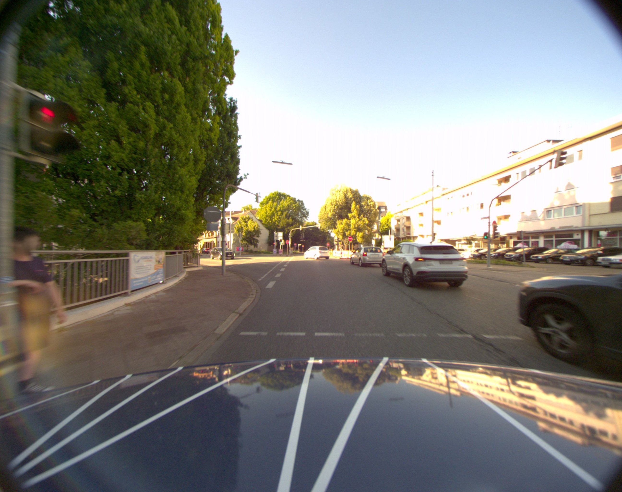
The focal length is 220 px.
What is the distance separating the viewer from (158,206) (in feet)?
31.5

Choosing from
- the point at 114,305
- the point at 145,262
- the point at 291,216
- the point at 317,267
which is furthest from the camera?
the point at 291,216

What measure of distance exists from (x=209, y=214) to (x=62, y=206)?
5389mm

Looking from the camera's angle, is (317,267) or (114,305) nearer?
(114,305)

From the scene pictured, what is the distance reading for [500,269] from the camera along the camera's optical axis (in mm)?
17744

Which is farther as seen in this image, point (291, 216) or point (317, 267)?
point (291, 216)

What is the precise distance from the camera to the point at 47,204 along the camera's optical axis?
19.7 feet

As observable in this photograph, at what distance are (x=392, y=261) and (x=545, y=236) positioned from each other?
94.1ft

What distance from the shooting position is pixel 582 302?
8.57 ft

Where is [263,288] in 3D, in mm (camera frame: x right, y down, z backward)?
(-2000, 1638, -8983)

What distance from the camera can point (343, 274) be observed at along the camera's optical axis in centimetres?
1273

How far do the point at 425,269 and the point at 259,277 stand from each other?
852 cm

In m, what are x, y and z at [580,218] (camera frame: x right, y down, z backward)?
(27.34, -3.08, -22.30)

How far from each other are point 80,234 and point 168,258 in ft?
9.63

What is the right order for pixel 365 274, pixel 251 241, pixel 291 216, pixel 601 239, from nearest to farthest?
1. pixel 365 274
2. pixel 601 239
3. pixel 251 241
4. pixel 291 216

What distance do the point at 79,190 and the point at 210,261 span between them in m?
19.2

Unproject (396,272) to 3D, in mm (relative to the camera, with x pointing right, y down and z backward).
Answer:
(3306, 946, -8536)

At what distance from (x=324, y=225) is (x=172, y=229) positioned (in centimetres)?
4858

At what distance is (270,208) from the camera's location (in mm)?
68255

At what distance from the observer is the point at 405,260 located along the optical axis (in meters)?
8.13

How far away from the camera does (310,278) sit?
1119 centimetres

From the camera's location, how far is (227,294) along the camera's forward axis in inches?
294

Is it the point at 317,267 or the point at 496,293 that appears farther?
the point at 317,267
